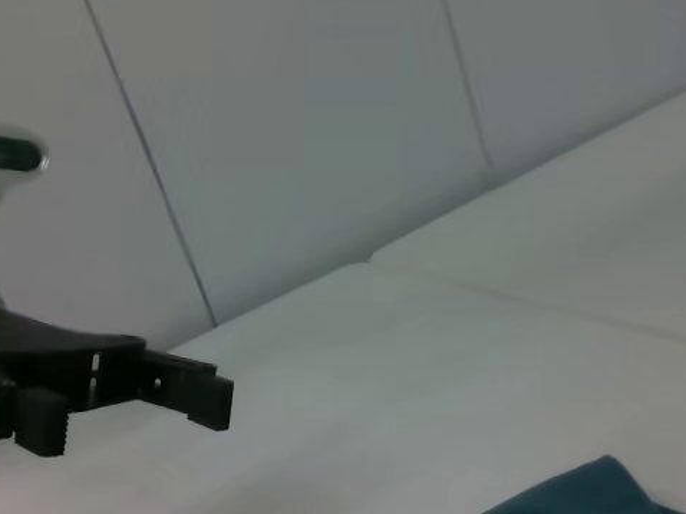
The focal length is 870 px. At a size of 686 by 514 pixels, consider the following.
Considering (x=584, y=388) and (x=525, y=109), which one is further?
(x=525, y=109)

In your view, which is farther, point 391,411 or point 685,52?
point 685,52

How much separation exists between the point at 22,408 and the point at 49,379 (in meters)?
0.032

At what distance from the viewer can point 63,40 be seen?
2.716ft

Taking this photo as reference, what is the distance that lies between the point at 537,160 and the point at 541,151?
12 millimetres

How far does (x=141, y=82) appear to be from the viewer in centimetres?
86.9

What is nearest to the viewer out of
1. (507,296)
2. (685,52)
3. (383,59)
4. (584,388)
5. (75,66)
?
(584,388)

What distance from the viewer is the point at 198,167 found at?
91.0 cm

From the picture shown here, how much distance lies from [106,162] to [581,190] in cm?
49.5

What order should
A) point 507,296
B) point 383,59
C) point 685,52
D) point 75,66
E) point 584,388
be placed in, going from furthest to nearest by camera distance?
1. point 685,52
2. point 383,59
3. point 75,66
4. point 507,296
5. point 584,388

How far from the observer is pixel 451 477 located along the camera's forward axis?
516 millimetres

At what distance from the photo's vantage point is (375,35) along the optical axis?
0.962 meters

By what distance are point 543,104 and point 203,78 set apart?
0.431 meters

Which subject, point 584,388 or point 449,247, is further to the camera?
point 449,247

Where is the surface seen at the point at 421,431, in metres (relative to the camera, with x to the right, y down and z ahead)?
(0.051, 0.115, 0.577)

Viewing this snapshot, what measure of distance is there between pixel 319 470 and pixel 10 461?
323 mm

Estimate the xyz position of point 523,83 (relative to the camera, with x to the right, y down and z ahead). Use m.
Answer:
(0.217, -0.209, 1.058)

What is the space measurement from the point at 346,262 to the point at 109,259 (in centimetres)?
26.6

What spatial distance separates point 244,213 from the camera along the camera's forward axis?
94.2 centimetres

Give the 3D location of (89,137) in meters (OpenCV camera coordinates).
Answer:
(-0.252, -0.119, 0.857)

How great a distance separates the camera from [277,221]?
95.9 cm

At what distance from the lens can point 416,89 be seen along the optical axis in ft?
3.276

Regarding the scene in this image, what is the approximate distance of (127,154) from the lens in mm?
876
